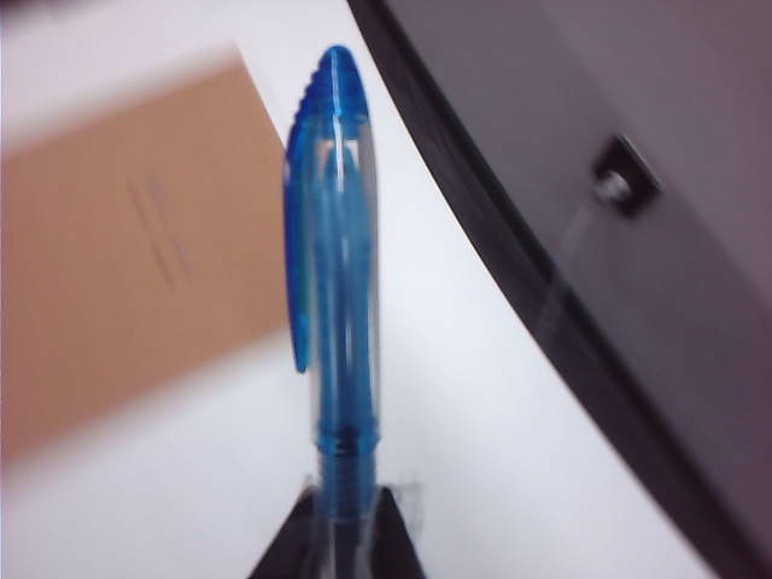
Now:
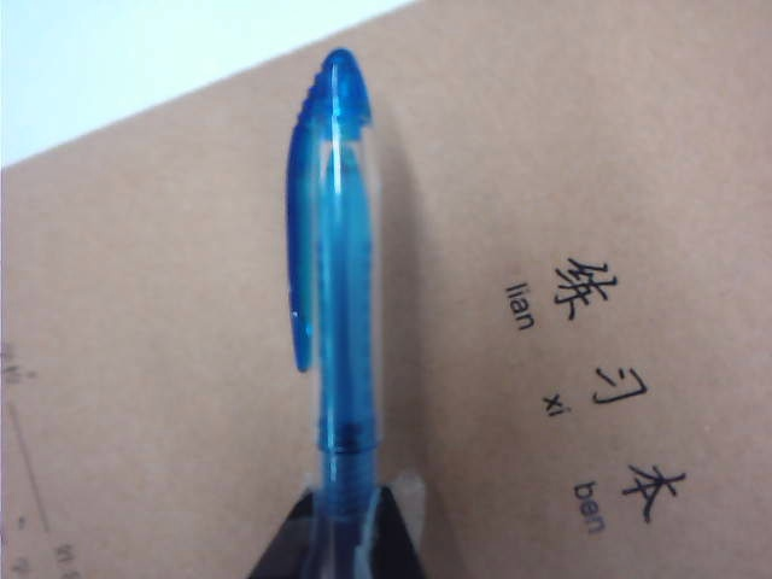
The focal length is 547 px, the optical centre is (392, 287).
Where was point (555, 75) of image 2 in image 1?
[158, 148]
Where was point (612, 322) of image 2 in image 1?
[178, 221]
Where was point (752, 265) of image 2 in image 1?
[224, 199]
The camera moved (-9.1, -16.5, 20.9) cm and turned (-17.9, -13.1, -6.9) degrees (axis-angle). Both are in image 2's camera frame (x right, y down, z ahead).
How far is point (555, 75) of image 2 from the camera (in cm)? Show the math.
Match in image 1: (158, 148)
Lens distortion: small
With the camera's turn undone = (158, 148) rotated by (17.9, 13.1, 6.9) degrees = (303, -62)
Parallax in x = 303 - 555 = -252 px
Pixels from centre = 303 - 392 = -89 px
Depth = (focal length * move right - pixels from centre * move ahead) / parallax = (547 * (-9.1) - (-89) * 20.9) / (-252) = (-4977.7 - (-1860.1)) / (-252) = -3117.6 / (-252) = 12.4 cm
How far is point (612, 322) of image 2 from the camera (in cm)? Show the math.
Match in image 1: (178, 221)
Lens distortion: small
With the camera's turn undone = (178, 221) rotated by (17.9, 13.1, 6.9) degrees = (320, 25)
Parallax in y = 25 - 322 = -297 px
Pixels from centre = 25 - 287 = -262 px
Depth = (focal length * move down - pixels from centre * move ahead) / parallax = (547 * (-16.5) - (-262) * 20.9) / (-297) = (-9025.5 - (-5475.8)) / (-297) = -3549.7 / (-297) = 12.0 cm
